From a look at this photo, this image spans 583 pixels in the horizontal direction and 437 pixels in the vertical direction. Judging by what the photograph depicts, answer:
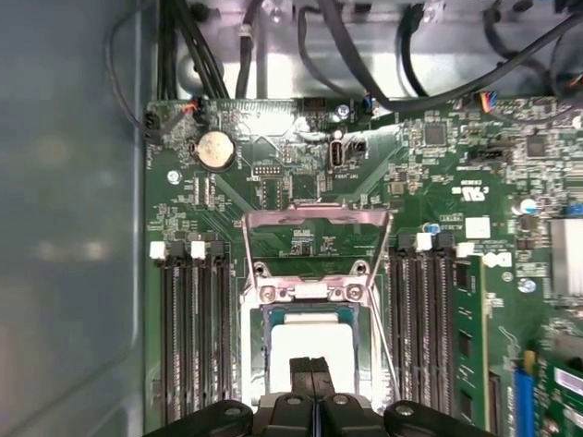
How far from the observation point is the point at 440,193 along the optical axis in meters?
0.205

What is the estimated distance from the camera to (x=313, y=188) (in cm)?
20.4

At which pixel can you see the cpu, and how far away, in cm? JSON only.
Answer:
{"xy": [310, 339], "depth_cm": 19.0}

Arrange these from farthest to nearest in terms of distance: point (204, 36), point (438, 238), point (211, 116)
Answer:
point (204, 36) → point (211, 116) → point (438, 238)

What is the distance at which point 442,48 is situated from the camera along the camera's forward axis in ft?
0.734

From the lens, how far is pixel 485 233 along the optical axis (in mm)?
204

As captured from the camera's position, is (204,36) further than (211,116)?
Yes

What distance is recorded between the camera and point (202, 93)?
0.729ft

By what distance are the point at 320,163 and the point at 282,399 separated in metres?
0.131

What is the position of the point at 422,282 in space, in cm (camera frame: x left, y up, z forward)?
(-7.1, -3.5, 19.8)

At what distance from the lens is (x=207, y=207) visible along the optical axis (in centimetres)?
20.3

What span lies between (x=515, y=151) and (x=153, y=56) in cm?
21.9

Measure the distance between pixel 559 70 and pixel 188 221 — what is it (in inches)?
9.22

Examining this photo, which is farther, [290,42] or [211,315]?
[290,42]

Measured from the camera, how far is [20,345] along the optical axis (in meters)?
0.108

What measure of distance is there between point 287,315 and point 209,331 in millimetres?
43

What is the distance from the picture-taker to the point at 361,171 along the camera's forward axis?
205 millimetres

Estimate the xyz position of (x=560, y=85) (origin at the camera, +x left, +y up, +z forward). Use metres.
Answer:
(-0.152, 0.075, 0.207)
